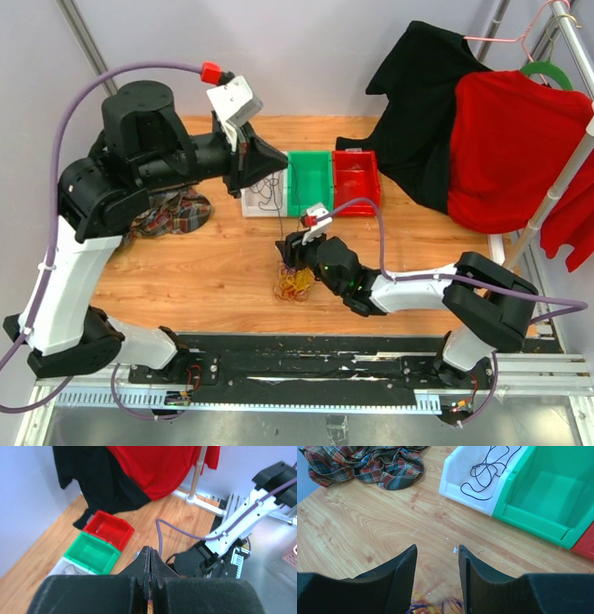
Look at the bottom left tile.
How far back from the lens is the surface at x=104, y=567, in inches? 25 inches
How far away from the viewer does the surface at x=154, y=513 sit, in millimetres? 761 millimetres
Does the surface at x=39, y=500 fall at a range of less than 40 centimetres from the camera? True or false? False
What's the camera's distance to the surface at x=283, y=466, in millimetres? 317 millimetres
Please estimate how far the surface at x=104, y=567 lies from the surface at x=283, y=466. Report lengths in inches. 25 inches
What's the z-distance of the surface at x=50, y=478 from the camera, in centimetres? 64 centimetres
